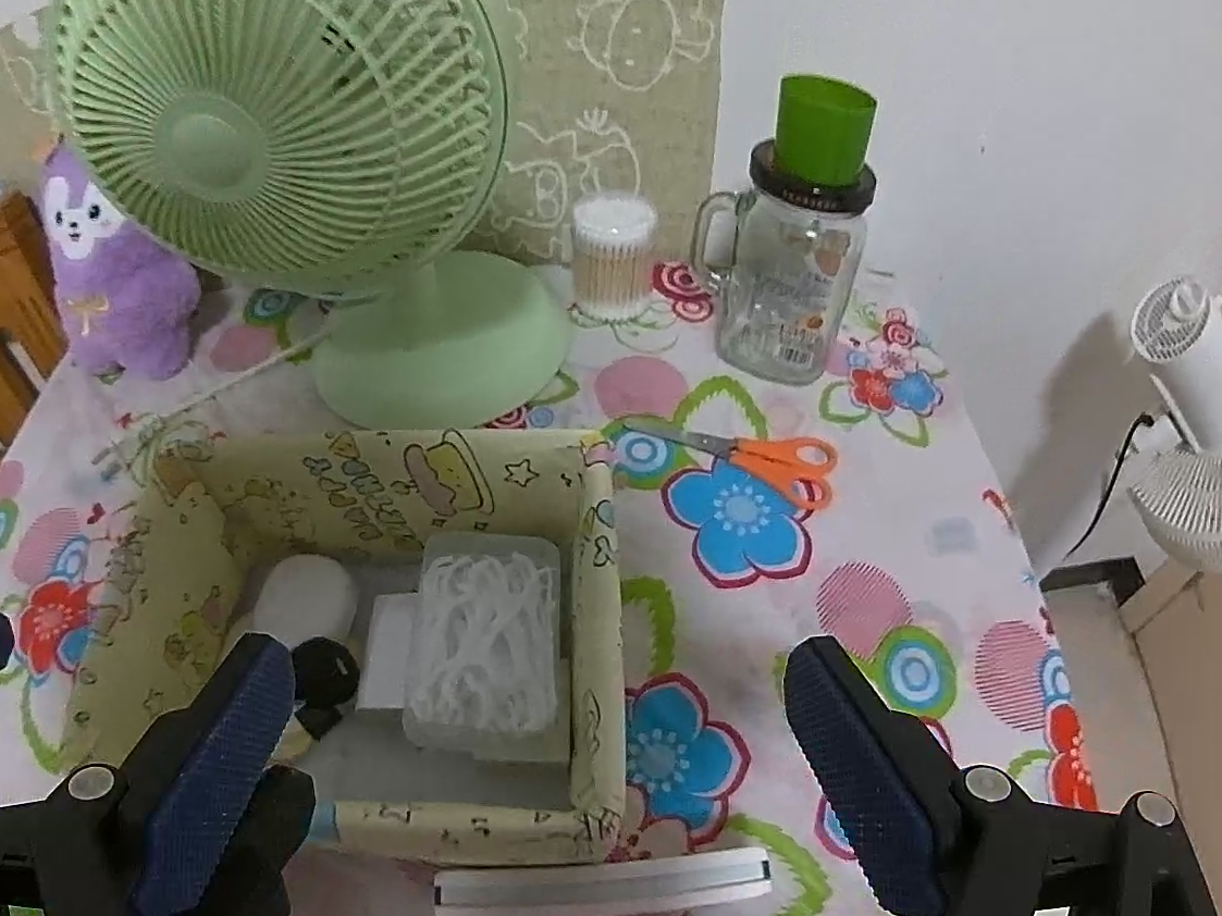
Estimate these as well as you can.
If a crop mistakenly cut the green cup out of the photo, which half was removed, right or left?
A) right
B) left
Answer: A)
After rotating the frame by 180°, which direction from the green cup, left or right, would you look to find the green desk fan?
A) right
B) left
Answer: A)
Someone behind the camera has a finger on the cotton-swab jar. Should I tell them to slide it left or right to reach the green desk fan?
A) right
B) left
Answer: B)
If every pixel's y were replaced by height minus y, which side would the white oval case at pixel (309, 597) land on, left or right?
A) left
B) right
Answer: A)
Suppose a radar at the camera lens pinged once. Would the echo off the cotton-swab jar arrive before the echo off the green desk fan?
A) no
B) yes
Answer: A)
